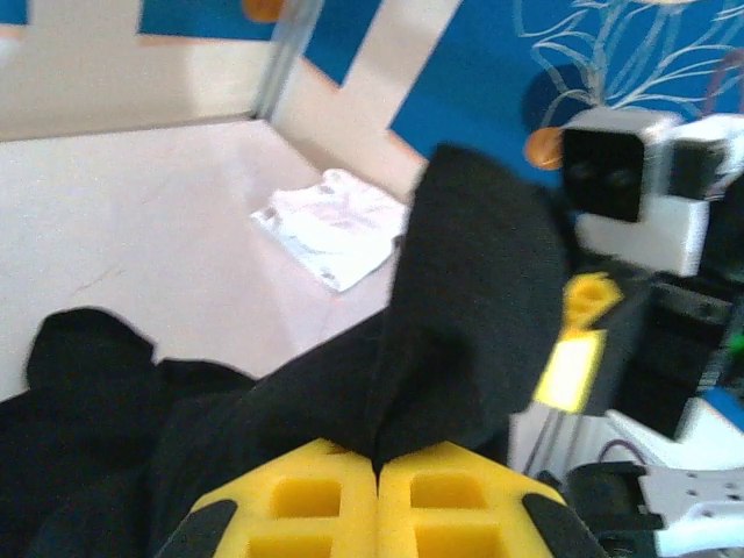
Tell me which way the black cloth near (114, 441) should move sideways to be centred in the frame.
right
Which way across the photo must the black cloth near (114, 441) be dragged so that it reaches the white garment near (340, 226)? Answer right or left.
right
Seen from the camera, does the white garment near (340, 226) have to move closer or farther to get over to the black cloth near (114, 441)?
closer
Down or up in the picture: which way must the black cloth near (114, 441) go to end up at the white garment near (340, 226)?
up
